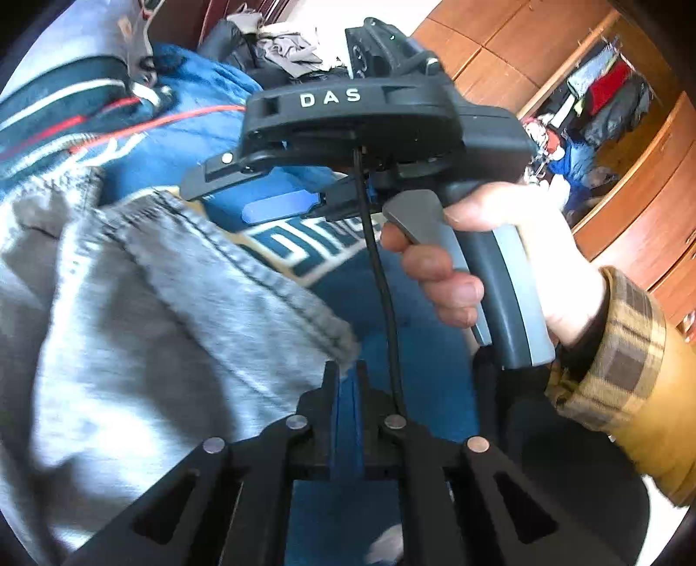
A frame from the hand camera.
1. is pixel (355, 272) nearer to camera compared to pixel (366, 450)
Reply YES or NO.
NO
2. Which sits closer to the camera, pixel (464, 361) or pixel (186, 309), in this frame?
Pixel (186, 309)
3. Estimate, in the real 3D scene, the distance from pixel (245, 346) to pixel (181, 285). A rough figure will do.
About 5cm
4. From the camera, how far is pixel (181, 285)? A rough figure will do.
About 12cm
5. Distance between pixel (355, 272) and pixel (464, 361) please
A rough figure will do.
About 14cm
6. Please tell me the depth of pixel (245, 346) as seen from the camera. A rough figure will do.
About 13cm
